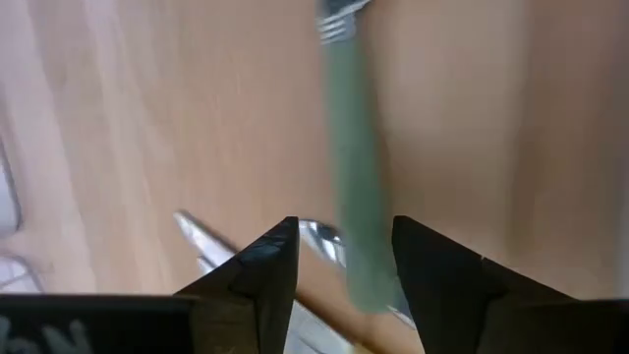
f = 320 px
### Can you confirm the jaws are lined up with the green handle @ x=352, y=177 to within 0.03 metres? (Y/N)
Y.

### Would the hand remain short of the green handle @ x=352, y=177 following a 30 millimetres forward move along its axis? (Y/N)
N.

